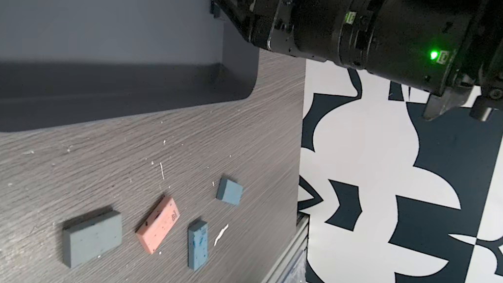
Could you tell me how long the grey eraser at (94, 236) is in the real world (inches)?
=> Maybe 1.8 inches.
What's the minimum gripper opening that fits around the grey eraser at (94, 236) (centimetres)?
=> 2.8 centimetres
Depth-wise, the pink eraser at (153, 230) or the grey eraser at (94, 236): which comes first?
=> Pretty sure it's the grey eraser.
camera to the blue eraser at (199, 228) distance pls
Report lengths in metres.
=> Approximately 0.359 metres.
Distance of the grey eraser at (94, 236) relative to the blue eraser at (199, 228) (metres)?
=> Somewhere around 0.144 metres.
